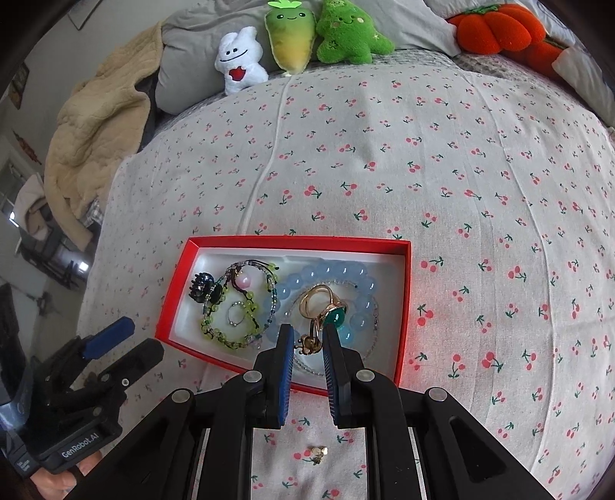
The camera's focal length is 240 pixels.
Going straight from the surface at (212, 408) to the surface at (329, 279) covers 10.5 cm.
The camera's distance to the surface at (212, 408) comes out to 6.4 cm.
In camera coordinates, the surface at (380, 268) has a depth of 14.2 cm.
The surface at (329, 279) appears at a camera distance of 15.1 cm.
